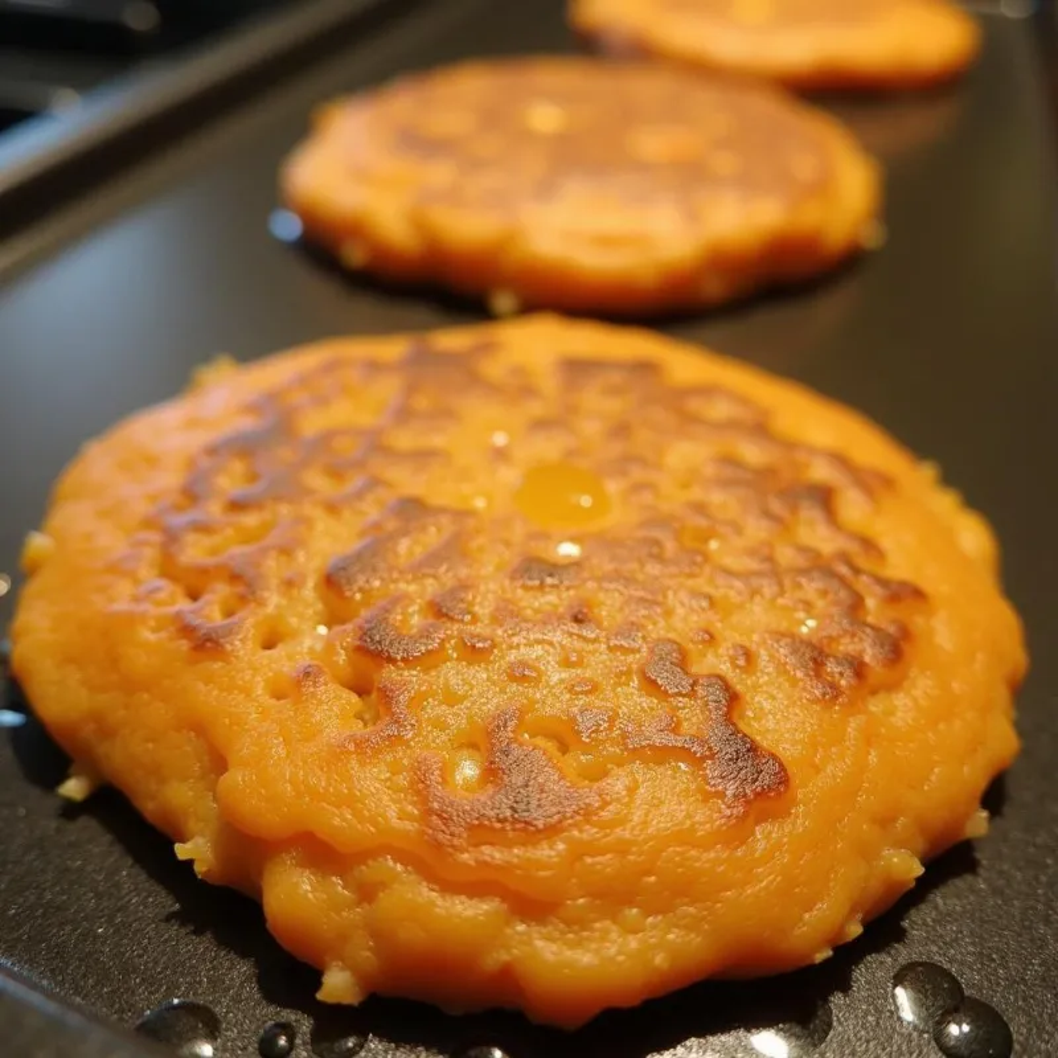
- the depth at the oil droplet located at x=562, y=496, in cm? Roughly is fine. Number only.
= 20
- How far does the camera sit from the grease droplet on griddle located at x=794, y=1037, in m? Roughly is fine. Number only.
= 0.17
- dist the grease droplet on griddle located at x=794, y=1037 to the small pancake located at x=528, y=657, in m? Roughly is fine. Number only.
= 0.04
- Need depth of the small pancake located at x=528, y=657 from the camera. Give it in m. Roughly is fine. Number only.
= 0.18
